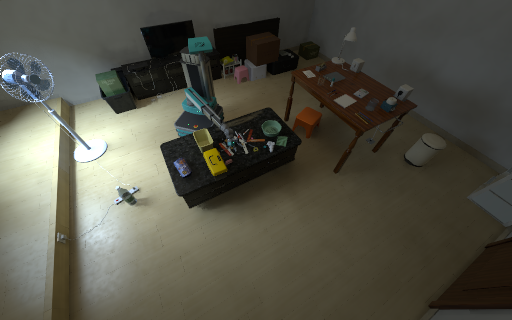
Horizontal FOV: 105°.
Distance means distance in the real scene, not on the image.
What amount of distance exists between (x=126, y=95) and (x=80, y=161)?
1.075 metres

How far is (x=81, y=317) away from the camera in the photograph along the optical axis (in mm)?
1523

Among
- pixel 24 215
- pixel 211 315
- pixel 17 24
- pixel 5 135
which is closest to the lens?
pixel 211 315

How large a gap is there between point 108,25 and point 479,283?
4.685 metres

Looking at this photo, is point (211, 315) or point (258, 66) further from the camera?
point (258, 66)

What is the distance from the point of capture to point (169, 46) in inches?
117.80

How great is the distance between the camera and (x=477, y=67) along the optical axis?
2.300 m

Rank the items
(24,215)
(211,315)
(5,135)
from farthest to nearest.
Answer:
(5,135), (24,215), (211,315)

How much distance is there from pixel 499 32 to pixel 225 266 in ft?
12.022

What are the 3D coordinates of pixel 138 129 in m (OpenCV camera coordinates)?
(-1.665, -0.432, 2.783)

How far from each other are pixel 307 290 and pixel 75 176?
2771 mm

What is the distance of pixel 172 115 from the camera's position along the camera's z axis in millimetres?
2983

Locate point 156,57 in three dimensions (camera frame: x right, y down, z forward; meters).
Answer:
(-1.524, -1.570, 3.009)

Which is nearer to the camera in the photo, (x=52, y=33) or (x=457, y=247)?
(x=457, y=247)

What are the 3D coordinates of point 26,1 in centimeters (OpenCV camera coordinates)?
(-253.2, -174.8, 216.7)

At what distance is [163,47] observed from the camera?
2.962 meters

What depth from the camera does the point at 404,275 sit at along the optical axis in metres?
1.753

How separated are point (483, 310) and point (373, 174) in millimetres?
1403

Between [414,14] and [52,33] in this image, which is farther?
[414,14]

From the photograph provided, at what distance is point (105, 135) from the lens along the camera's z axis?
269.7 cm

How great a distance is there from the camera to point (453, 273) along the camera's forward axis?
1.773 m

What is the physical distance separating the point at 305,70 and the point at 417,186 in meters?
1.922

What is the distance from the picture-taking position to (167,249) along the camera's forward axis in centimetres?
183.5
